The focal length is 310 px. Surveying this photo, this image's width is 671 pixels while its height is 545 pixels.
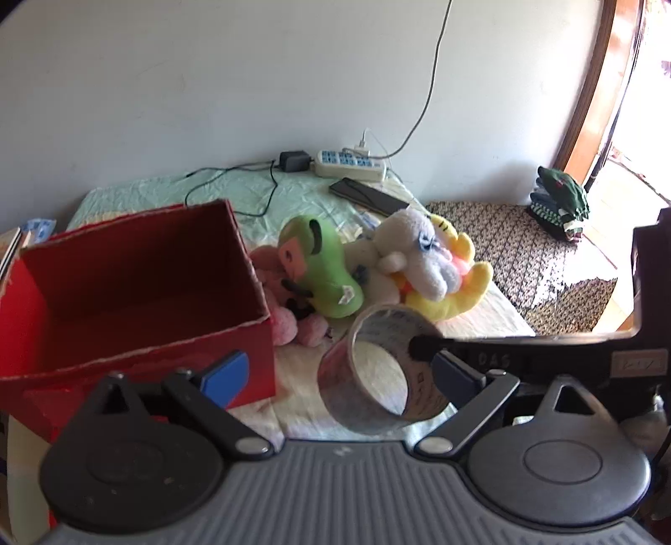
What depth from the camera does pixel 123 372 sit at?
177mm

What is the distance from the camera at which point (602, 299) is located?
2.971ft

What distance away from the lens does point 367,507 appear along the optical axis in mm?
43

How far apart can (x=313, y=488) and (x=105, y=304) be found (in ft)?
1.396

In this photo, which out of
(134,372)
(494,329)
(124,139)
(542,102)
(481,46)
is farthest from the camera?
(542,102)

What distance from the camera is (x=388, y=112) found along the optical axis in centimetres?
72.7

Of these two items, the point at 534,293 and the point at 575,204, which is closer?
the point at 534,293

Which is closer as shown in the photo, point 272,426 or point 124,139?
point 272,426

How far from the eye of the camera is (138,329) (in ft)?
1.067

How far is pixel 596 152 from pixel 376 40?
1226mm

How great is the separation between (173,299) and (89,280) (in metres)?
0.123

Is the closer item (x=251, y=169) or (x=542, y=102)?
(x=251, y=169)

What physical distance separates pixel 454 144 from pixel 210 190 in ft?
2.375

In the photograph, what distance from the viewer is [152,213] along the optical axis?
0.966 ft

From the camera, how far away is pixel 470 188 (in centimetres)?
101.9

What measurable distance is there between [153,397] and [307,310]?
10.78 inches

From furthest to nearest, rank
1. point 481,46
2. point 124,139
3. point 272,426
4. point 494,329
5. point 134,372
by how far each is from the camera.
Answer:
point 481,46 > point 124,139 > point 494,329 > point 272,426 > point 134,372

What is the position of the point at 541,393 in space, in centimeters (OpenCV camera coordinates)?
(6.0, 3.5, 7.7)

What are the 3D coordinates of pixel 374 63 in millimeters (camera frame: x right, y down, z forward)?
(68, -515, 618)

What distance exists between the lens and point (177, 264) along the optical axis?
0.353m

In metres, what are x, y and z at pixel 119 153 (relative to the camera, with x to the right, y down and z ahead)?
(-0.508, -0.280, 0.523)

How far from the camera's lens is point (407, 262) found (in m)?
0.350

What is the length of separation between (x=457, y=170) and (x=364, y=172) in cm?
43.7
